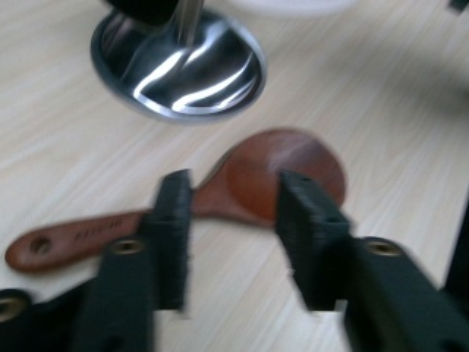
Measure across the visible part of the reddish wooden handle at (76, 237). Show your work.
Physical span ≈ 2.0 cm
Edge pixels: (72, 221), (81, 257)
Apparent span = √((81 - 72)² + (257 - 221)²) = 37 px
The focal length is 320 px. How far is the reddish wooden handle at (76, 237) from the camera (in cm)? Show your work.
Distance = focal length × physical span / apparent span = 320 × 2.0 / 37 = 17.3 cm
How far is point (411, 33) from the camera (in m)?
0.378
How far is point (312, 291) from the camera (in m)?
0.078
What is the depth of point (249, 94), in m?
0.262
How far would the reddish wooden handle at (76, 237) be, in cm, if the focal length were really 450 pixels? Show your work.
Distance = focal length × physical span / apparent span = 450 × 2.0 / 37 = 24.3 cm
